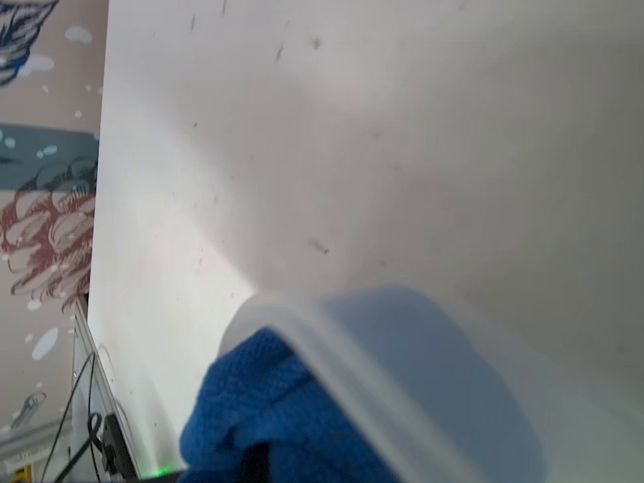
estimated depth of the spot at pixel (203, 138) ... 22.4 cm
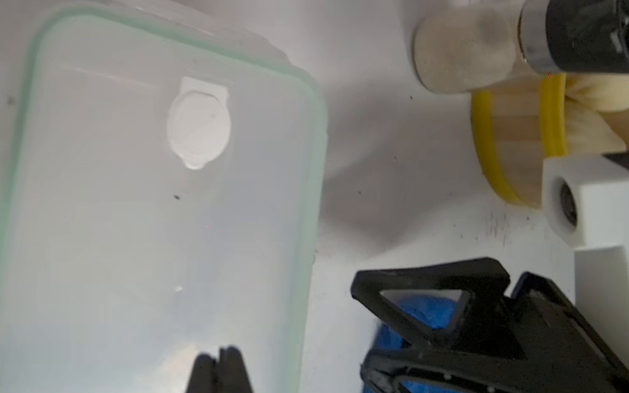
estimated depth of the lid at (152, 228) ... 15.7 cm
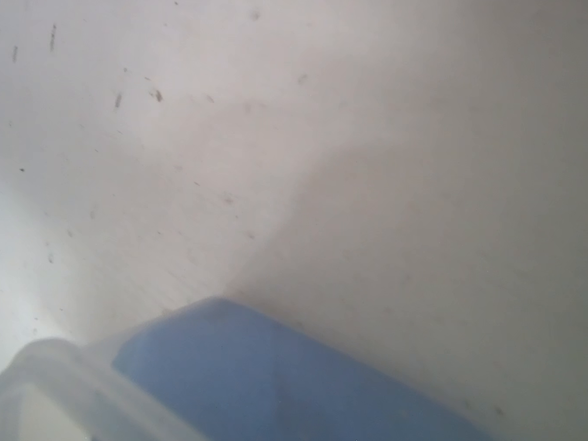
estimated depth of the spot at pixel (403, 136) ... 8.5 cm
